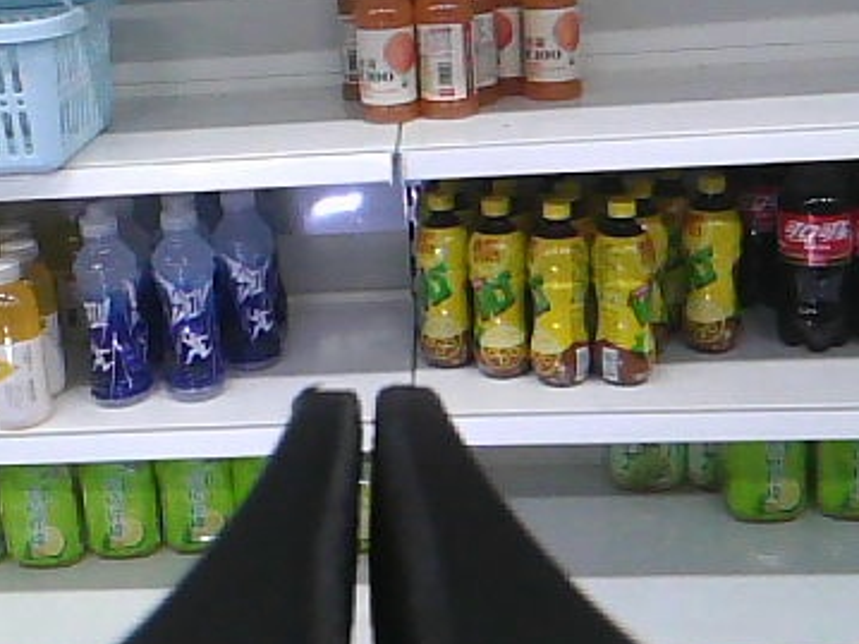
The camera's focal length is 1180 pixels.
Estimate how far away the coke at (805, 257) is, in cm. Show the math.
True span ≈ 7.1 cm
Edge pixels: (781, 257), (850, 257)
Span in the image = 850 − 781 = 69 px
Depth = focal length × true span / span in the image = 1180 × 7.1 / 69 = 121.4 cm
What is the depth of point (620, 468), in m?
1.310
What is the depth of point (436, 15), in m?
1.238
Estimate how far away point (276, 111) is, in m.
1.375
